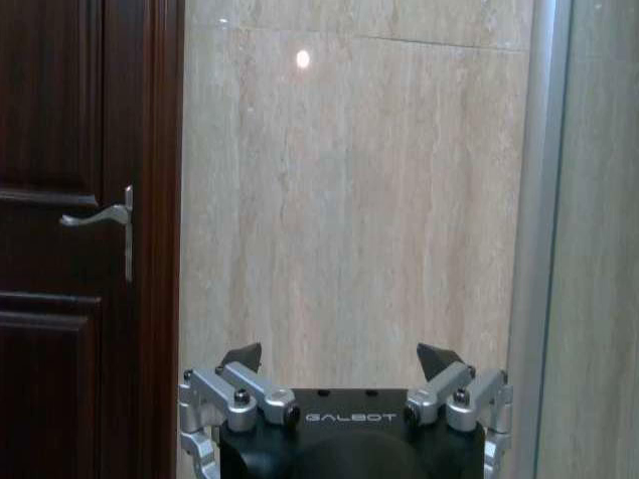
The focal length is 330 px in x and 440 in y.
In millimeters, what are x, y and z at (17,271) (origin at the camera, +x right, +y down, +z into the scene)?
(-546, 43, 592)

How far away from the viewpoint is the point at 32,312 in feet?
1.953

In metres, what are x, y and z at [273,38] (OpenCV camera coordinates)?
(-0.067, -0.219, 0.474)

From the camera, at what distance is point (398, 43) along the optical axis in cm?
47.2

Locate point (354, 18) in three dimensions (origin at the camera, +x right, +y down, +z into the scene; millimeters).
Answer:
(51, -240, 471)

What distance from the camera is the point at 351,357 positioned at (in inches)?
19.33

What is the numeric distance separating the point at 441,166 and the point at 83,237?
0.621 metres

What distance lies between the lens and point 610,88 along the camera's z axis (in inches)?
17.45

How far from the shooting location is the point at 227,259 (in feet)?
1.597

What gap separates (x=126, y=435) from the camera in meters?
0.606

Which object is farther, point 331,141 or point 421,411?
point 331,141

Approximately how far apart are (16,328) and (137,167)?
36.8cm

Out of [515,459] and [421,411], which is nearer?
[421,411]

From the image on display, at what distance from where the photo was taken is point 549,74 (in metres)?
0.440

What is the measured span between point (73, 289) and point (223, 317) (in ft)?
1.049

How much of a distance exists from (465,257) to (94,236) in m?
0.634

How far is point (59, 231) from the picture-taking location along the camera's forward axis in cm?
58.8

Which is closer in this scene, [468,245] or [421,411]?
[421,411]

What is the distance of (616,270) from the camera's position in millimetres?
480

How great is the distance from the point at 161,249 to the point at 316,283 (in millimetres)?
226

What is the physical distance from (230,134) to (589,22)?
1.632ft
